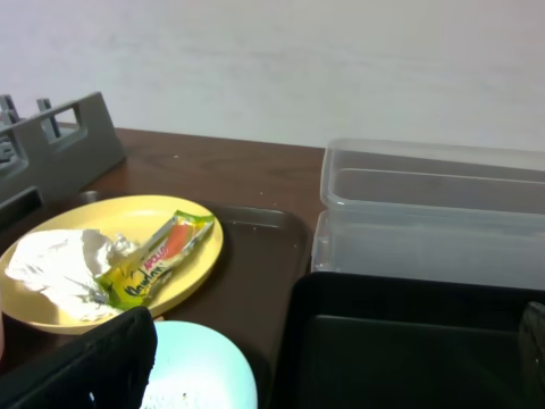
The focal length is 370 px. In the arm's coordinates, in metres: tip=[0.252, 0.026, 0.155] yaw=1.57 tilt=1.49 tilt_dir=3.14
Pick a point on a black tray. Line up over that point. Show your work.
Black tray: at (396, 342)
Going straight down, the gripper lands: below the picture
Error right in the picture ≈ 0.058 m
Error up in the picture ≈ 0.134 m
Picture right, in the arm's axes = (cos(yaw), sin(yaw)) = (cos(1.57), sin(1.57)) = (0.001, 1.000)
Picture up, in the arm's axes = (-sin(yaw), cos(yaw)) = (-1.000, 0.001)
Move = error right · picture right + error up · picture up = 0.058 · (0.001, 1.000) + 0.134 · (-1.000, 0.001) = (-0.134, 0.058) m
Goal = tip + move = (0.252, 0.026) + (-0.134, 0.058) = (0.118, 0.084) m
Length of the move = √((-0.134)² + 0.058²) = 0.146 m
Lined up already (within 0.02 m)? 0.146 ≥ 0.02, so no
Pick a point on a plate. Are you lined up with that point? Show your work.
Plate: at (132, 215)
Going straight down, the gripper lands: below the picture
Error right in the picture ≈ -0.212 m
Error up in the picture ≈ 0.275 m
Picture right, in the arm's axes = (cos(yaw), sin(yaw)) = (cos(1.57), sin(1.57)) = (0.001, 1.000)
Picture up, in the arm's axes = (-sin(yaw), cos(yaw)) = (-1.000, 0.001)
Move = error right · picture right + error up · picture up = -0.212 · (0.001, 1.000) + 0.275 · (-1.000, 0.001) = (-0.275, -0.212) m
Goal = tip + move = (0.252, 0.026) + (-0.275, -0.212) = (-0.023, -0.186) m
Length of the move = √((-0.275)² + (-0.212)²) = 0.347 m
Lined up (within 0.02 m)? 0.347 ≥ 0.02, so no
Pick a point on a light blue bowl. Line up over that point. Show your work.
Light blue bowl: at (200, 378)
Going straight down, the gripper lands: below the picture
Error right in the picture ≈ -0.078 m
Error up in the picture ≈ 0.082 m
Picture right, in the arm's axes = (cos(yaw), sin(yaw)) = (cos(1.57), sin(1.57)) = (0.001, 1.000)
Picture up, in the arm's axes = (-sin(yaw), cos(yaw)) = (-1.000, 0.001)
Move = error right · picture right + error up · picture up = -0.078 · (0.001, 1.000) + 0.082 · (-1.000, 0.001) = (-0.082, -0.078) m
Goal = tip + move = (0.252, 0.026) + (-0.082, -0.078) = (0.170, -0.052) m
Length of the move = √((-0.082)² + (-0.078)²) = 0.113 m
Lined up already (within 0.02 m)? 0.113 ≥ 0.02, so no
